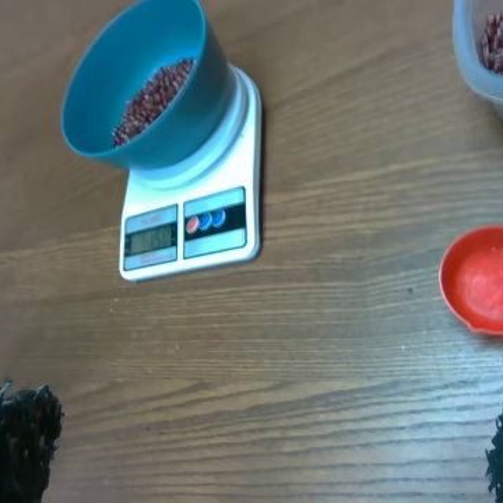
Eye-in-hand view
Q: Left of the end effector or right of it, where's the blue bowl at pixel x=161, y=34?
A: Left, that's it.
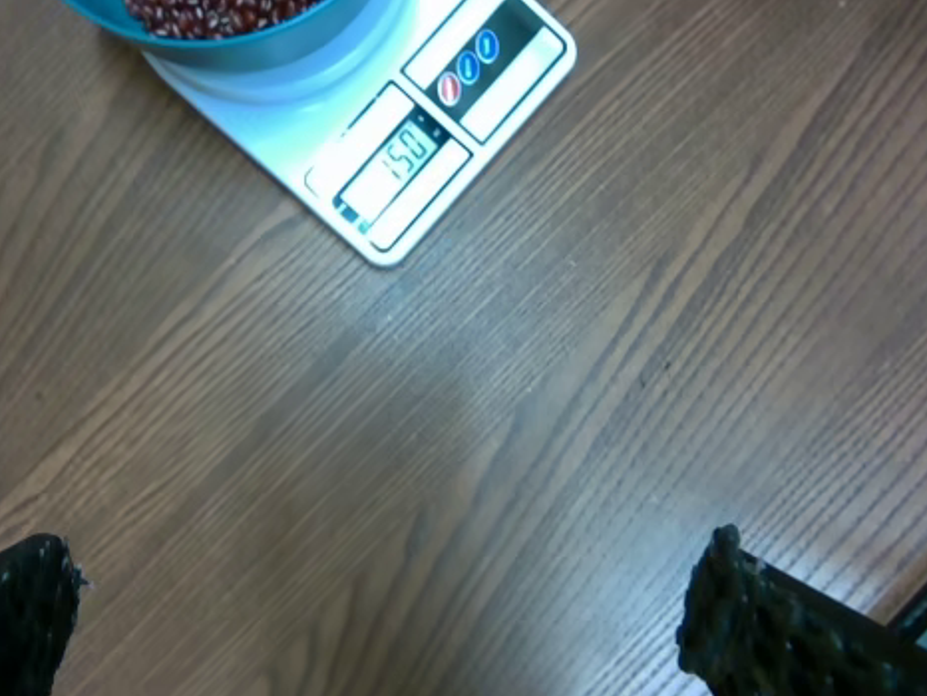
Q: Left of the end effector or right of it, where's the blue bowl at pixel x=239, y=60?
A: Left, that's it.
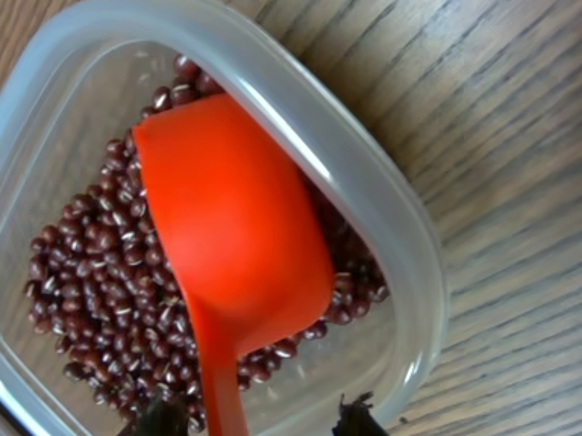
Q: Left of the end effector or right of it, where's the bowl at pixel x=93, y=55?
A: Left, that's it.
